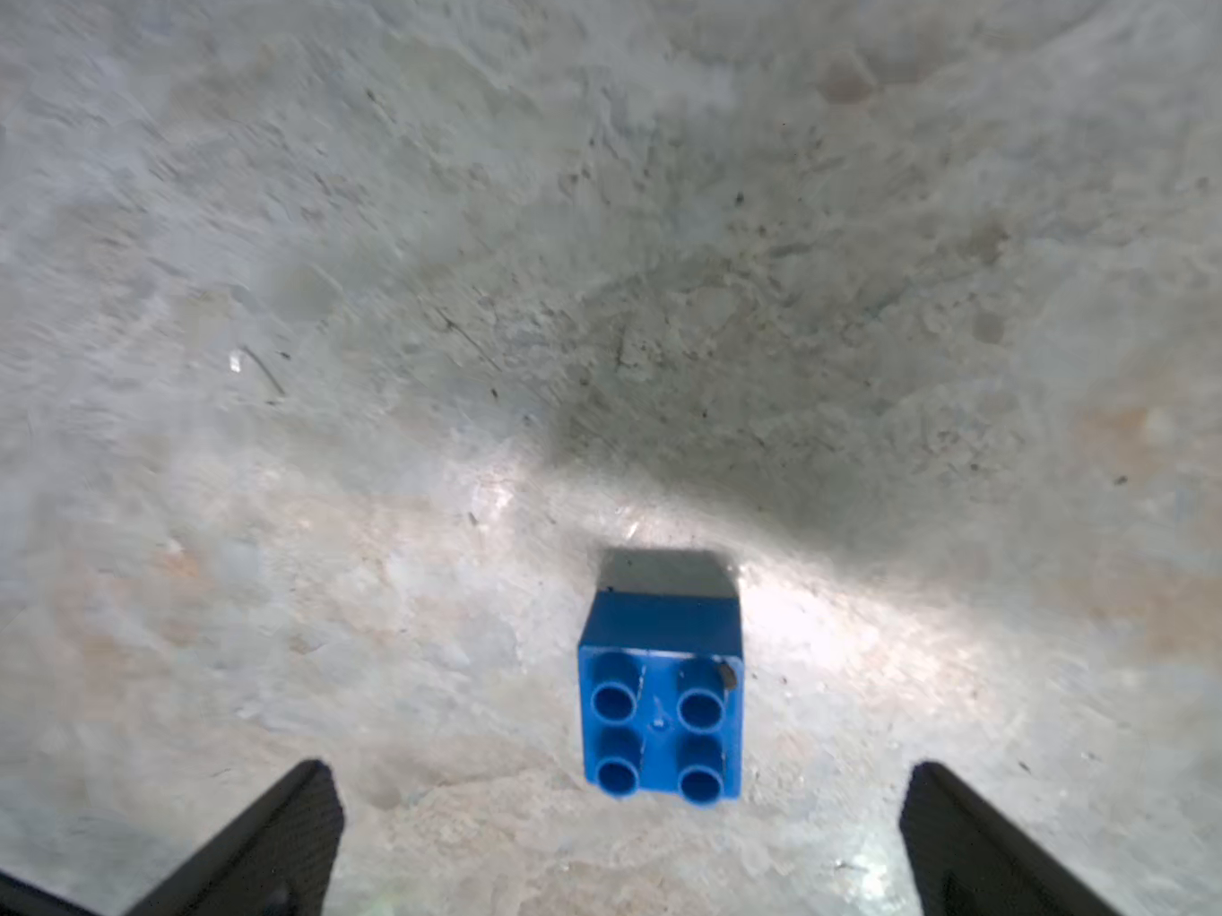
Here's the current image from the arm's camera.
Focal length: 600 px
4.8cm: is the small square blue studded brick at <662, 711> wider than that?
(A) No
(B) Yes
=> (A) No
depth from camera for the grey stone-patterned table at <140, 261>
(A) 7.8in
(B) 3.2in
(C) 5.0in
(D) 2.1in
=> (C) 5.0in
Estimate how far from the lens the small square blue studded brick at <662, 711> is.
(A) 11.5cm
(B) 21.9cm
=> (A) 11.5cm
